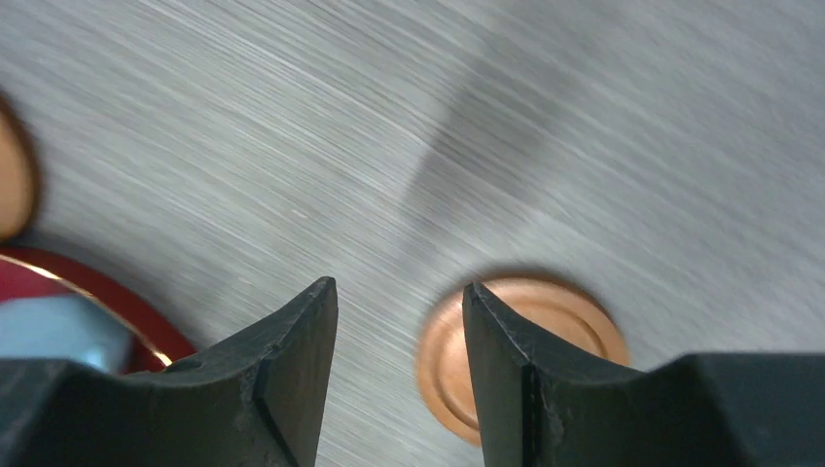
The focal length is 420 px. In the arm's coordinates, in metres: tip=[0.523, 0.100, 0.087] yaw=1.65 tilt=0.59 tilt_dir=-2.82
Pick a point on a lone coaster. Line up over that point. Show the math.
Lone coaster: at (573, 317)
Spot straight below the gripper: (422, 233)
Offset right in the picture: about 0.077 m
Offset up in the picture: about -0.037 m
Picture right, in the arm's axes = (cos(yaw), sin(yaw)) = (cos(1.65), sin(1.65)) = (-0.079, 0.997)
Picture up, in the arm's axes = (-sin(yaw), cos(yaw)) = (-0.997, -0.079)
Move = offset right * picture right + offset up * picture up = 0.077 * (-0.079, 0.997) + (-0.037) * (-0.997, -0.079) = (0.031, 0.080) m
Goal = tip + move = (0.523, 0.100) + (0.031, 0.080) = (0.554, 0.180) m
Distance to move = sqrt(0.031^2 + 0.080^2) = 0.086 m
Lined up already (within 0.02 m)? 0.086 >= 0.02, so no
